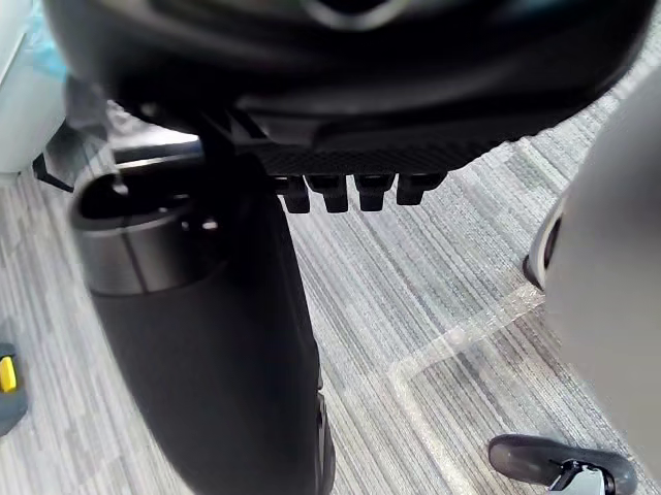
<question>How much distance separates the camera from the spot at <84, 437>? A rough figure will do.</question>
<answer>Somewhere near 94 centimeters.</answer>
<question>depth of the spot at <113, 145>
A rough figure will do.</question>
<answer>Around 5 centimeters.</answer>
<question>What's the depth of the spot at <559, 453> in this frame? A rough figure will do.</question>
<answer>Roughly 47 centimeters from the viewpoint.</answer>
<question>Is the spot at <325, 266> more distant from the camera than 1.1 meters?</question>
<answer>no</answer>
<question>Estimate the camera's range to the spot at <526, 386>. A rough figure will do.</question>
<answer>Looks like 51 centimeters.</answer>
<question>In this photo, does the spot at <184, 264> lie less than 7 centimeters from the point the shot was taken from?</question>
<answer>yes</answer>
